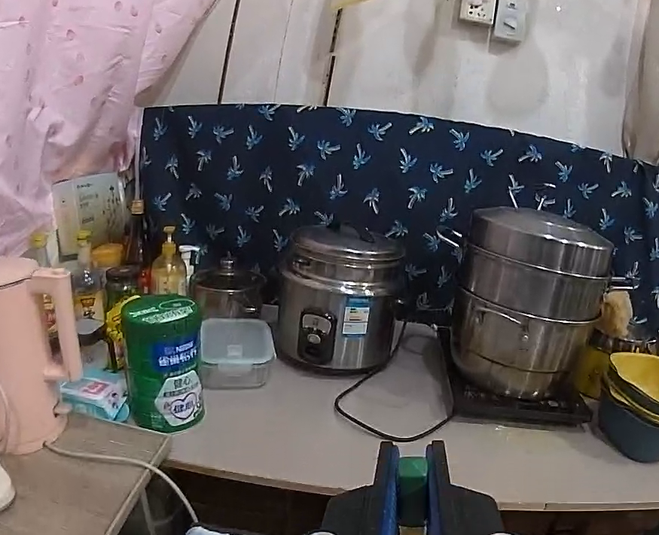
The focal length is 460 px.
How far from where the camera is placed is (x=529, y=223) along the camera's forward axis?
2.342 ft

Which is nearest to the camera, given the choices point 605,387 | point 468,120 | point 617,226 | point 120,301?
point 605,387

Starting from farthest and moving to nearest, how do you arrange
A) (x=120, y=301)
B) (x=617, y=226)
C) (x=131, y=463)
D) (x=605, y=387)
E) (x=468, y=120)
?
1. (x=468, y=120)
2. (x=617, y=226)
3. (x=120, y=301)
4. (x=605, y=387)
5. (x=131, y=463)

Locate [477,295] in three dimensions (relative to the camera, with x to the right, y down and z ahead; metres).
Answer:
(0.257, 0.046, 0.776)

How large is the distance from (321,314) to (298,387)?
0.467ft

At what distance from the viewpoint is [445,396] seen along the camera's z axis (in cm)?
84.5

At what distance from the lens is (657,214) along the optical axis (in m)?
0.925

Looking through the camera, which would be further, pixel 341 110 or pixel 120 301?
pixel 341 110

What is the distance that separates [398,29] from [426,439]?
969mm

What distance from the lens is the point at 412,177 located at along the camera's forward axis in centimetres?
104.3

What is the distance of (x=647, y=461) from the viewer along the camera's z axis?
2.102 ft

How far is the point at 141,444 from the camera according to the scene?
58.1cm

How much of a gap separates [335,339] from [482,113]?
0.696 metres

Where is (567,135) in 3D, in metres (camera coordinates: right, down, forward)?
(0.610, -0.373, 1.082)

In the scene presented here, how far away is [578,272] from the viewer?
0.686 metres

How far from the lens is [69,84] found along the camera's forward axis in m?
0.789

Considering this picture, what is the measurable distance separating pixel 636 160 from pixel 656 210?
0.136 m

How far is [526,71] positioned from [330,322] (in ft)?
2.702

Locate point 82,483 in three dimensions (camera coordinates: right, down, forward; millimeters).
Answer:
(-330, 255, 486)

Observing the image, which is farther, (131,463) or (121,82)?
(121,82)

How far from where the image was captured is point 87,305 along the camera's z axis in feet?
2.733

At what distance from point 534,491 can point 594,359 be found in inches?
16.11
